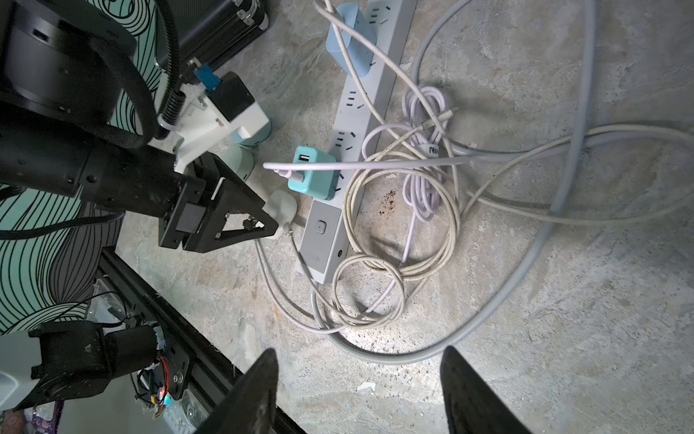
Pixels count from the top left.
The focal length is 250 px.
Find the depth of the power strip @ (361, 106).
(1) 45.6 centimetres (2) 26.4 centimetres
2

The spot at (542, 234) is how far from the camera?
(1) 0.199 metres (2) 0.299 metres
1

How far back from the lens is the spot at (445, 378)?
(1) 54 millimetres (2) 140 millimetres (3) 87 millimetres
3

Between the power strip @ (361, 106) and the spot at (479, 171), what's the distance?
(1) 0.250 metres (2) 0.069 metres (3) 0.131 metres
3

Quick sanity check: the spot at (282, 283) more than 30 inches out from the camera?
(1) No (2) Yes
1

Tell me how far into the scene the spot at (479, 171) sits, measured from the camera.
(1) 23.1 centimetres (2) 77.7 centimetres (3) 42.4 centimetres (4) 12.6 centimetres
1

